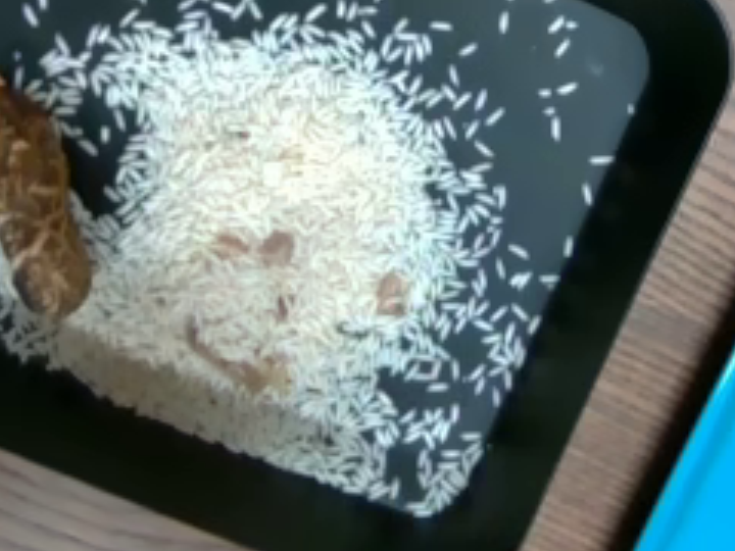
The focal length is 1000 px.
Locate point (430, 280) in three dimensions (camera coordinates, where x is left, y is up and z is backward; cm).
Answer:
(-1.9, -0.1, -30.0)

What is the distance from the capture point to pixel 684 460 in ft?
0.991

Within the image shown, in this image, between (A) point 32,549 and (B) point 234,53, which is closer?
(B) point 234,53

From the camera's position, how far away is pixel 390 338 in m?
0.304

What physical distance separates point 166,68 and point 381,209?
7.5 centimetres

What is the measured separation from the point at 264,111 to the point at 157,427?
0.101m

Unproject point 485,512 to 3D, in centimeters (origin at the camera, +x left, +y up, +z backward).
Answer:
(-3.6, -7.1, -30.8)

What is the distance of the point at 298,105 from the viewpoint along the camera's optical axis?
0.288 metres

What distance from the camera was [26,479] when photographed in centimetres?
31.7

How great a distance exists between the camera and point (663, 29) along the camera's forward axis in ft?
0.903

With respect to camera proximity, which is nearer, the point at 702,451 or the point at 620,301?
the point at 620,301

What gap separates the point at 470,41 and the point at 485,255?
64 mm

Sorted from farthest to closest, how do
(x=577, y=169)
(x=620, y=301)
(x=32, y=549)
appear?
(x=32, y=549) → (x=577, y=169) → (x=620, y=301)

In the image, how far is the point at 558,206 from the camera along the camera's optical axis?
297 millimetres

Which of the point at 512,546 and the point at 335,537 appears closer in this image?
the point at 512,546

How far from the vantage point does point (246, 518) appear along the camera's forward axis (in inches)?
11.58

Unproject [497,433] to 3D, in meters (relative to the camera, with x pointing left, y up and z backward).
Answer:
(-0.040, -0.048, -0.311)

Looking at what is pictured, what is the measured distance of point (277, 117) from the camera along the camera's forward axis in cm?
28.8

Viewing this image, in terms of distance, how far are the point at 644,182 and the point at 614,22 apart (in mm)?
48

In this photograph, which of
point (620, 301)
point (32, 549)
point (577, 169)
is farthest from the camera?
point (32, 549)

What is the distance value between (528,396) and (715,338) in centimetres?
6.1

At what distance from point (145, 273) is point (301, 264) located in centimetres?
4.6

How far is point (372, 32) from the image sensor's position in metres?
0.286
